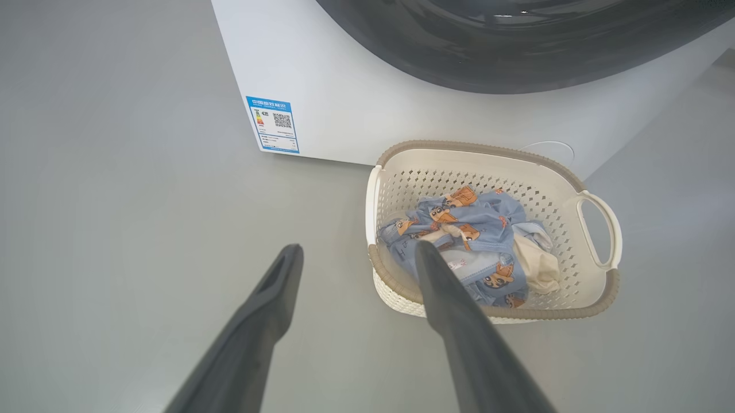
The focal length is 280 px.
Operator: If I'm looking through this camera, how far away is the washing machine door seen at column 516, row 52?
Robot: about 27.1 cm
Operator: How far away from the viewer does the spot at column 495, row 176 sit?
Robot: about 41.2 cm
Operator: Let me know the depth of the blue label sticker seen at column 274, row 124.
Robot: about 42.8 cm
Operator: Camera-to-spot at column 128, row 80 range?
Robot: about 59.1 cm
